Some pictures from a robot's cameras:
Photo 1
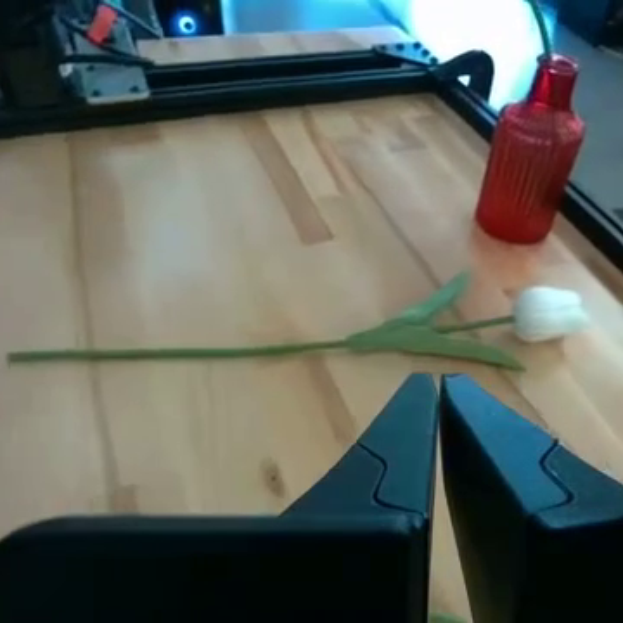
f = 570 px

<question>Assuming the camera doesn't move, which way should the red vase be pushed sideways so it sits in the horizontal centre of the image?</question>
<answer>left</answer>
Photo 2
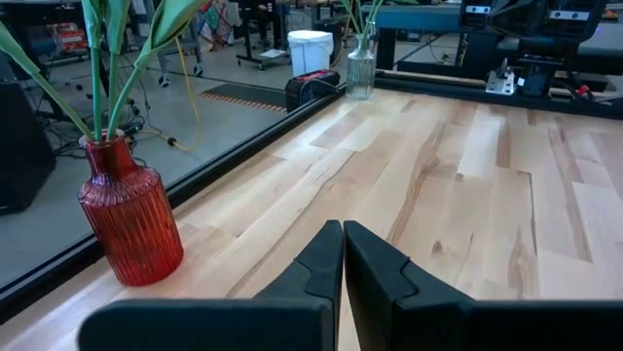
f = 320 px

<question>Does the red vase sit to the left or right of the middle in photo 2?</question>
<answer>left</answer>
